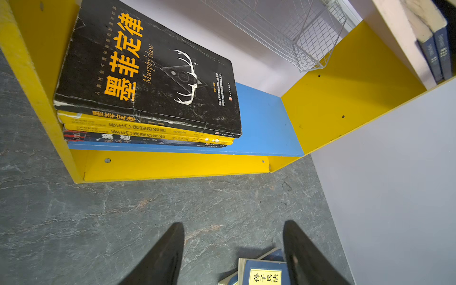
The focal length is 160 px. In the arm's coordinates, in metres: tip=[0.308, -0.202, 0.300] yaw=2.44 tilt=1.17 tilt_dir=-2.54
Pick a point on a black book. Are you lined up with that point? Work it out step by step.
Black book: at (135, 72)
Going straight down, the gripper lands at: (143, 255)
Gap right in the image ~ -0.092 m
Gap up in the image ~ 0.159 m
Image right, in the arm's axes = (cos(yaw), sin(yaw)) = (cos(2.44), sin(2.44)) = (-0.764, 0.645)
Image up, in the arm's axes = (-sin(yaw), cos(yaw)) = (-0.645, -0.764)
Move = gap right * image right + gap up * image up = -0.092 * (-0.764, 0.645) + 0.159 * (-0.645, -0.764) = (-0.032, -0.181) m
Goal = tip + move = (0.308, -0.202) + (-0.032, -0.181) = (0.276, -0.383) m
Length of the move = sqrt((-0.032)**2 + (-0.181)**2) = 0.184 m
Lined up (within 0.02 m)? 0.184 >= 0.02, so no
